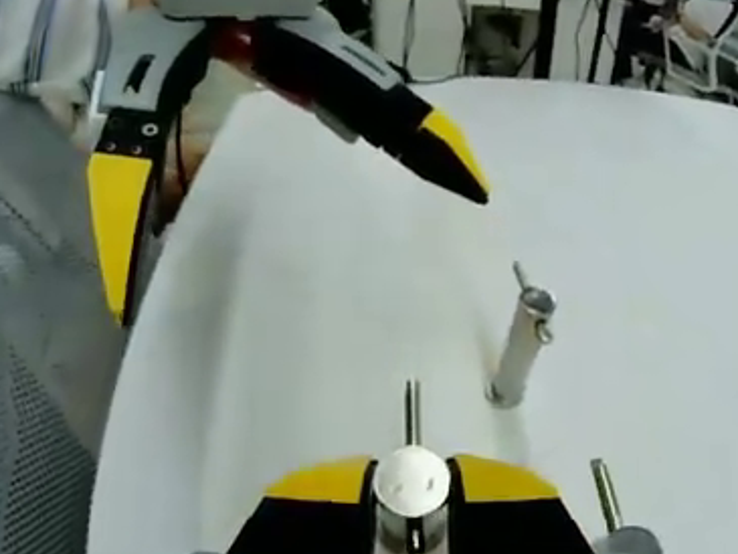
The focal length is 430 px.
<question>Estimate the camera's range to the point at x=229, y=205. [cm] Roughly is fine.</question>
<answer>30 cm</answer>
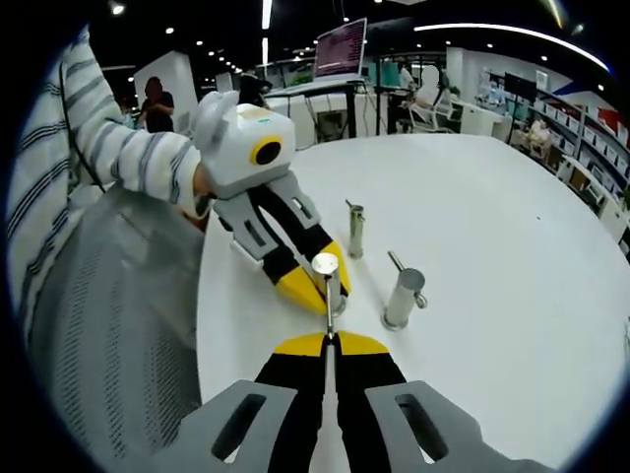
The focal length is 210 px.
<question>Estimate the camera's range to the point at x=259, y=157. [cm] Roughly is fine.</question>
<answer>14 cm</answer>
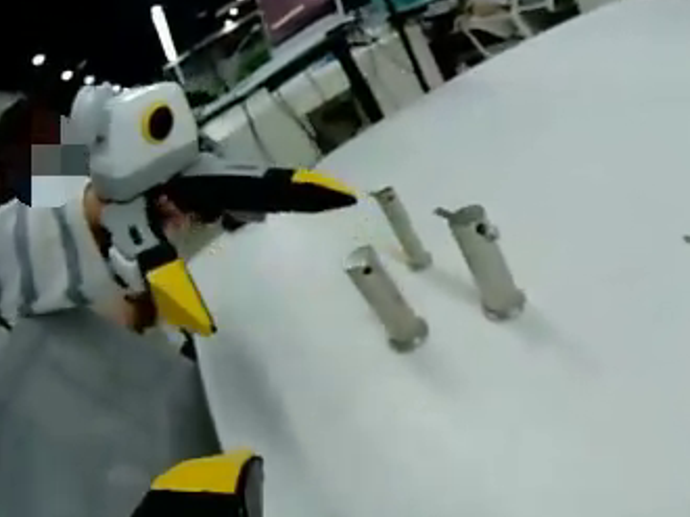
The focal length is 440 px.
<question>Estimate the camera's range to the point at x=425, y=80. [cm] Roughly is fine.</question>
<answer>200 cm</answer>
